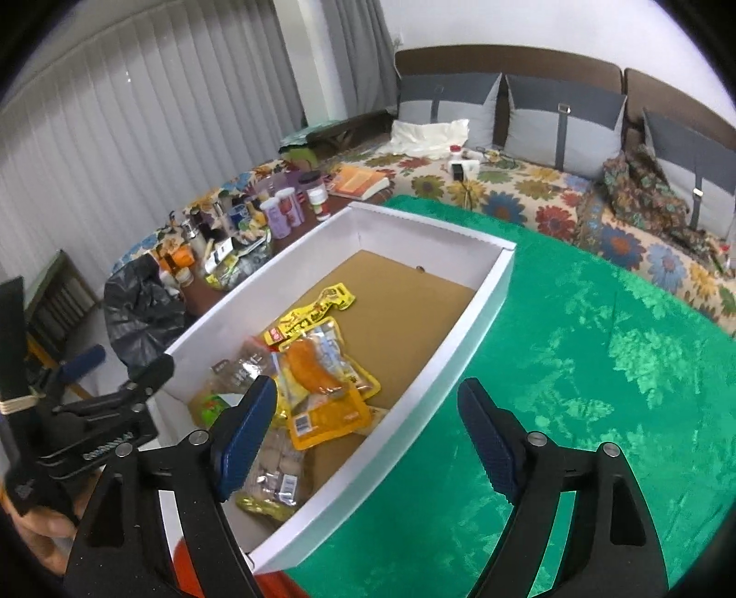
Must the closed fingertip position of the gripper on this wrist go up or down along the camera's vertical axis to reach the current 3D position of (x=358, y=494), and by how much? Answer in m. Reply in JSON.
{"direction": "down", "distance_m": 0.157}

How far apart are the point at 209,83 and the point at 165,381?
2974 mm

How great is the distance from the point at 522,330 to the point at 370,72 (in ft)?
5.713

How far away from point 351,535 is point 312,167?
5.147ft

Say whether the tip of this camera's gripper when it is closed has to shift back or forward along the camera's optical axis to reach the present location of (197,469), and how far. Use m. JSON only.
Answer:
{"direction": "back", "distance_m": 0.066}

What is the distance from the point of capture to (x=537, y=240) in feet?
1.656

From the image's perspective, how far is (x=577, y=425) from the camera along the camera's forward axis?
0.254 m

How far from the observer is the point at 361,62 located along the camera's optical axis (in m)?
1.248

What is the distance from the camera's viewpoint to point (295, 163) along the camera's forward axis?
4.630ft

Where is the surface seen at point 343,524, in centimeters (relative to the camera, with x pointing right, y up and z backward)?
(-2.3, -24.0, -24.2)

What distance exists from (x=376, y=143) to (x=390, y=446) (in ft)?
5.116

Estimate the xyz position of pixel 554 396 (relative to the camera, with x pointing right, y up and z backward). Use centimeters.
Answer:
(24.1, -11.7, -29.1)

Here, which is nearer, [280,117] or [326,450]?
[326,450]

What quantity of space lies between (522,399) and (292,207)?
2.533 feet

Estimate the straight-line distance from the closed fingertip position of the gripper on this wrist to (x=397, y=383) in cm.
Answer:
23.3

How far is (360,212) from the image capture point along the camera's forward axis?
0.507 meters

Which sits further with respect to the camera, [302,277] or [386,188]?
[386,188]

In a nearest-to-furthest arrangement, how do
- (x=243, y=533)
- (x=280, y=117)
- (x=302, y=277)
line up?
(x=243, y=533) → (x=302, y=277) → (x=280, y=117)

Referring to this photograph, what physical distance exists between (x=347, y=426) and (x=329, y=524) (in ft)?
0.362

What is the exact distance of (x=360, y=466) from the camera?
0.204 metres

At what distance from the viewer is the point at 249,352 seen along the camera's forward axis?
38.4 cm

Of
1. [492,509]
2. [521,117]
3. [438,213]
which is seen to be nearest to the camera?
[492,509]

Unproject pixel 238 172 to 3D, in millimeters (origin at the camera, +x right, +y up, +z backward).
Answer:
(-1298, 1355, -2475)

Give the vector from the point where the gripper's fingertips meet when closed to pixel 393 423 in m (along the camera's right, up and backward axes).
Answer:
(0.023, -0.064, -0.095)

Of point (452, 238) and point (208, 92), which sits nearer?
point (452, 238)

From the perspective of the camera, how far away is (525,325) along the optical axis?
1.234ft

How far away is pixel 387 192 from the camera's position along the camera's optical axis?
95.7 cm
